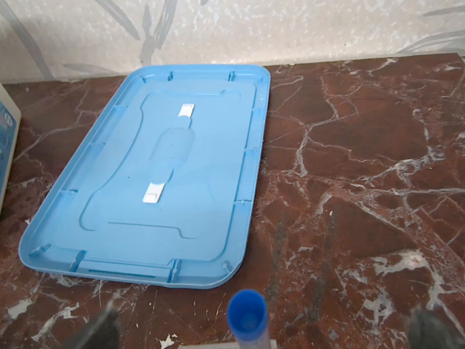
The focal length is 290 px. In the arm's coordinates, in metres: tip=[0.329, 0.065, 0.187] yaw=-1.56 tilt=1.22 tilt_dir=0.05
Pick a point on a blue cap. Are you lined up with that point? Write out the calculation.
Blue cap: at (246, 314)
Going straight down, the gripper lands at: (264, 341)
Error right in the picture ~ -0.006 m
Error up in the picture ~ 0.007 m
Picture right, in the arm's axes = (cos(yaw), sin(yaw)) = (cos(-1.56), sin(-1.56)) = (0.011, -1.000)
Picture up, in the arm's axes = (-sin(yaw), cos(yaw)) = (1.000, 0.011)
Move = error right * picture right + error up * picture up = -0.006 * (0.011, -1.000) + 0.007 * (1.000, 0.011) = (0.007, 0.006) m
Goal = tip + move = (0.329, 0.065) + (0.007, 0.006) = (0.336, 0.071) m
Length of the move = sqrt(0.007**2 + 0.006**2) = 0.009 m
Lined up (within 0.02 m)? 0.009 < 0.02, so yes
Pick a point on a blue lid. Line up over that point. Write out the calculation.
Blue lid: at (144, 216)
Going straight down, the gripper lands at: (264, 341)
Error right in the picture ~ -0.148 m
Error up in the picture ~ 0.151 m
Picture right, in the arm's axes = (cos(yaw), sin(yaw)) = (cos(-1.56), sin(-1.56)) = (0.011, -1.000)
Picture up, in the arm's axes = (-sin(yaw), cos(yaw)) = (1.000, 0.011)
Move = error right * picture right + error up * picture up = -0.148 * (0.011, -1.000) + 0.151 * (1.000, 0.011) = (0.149, 0.150) m
Goal = tip + move = (0.329, 0.065) + (0.149, 0.150) = (0.478, 0.215) m
Length of the move = sqrt(0.149**2 + 0.150**2) = 0.211 m
Already lined up (within 0.02 m)? 0.211 >= 0.02, so no
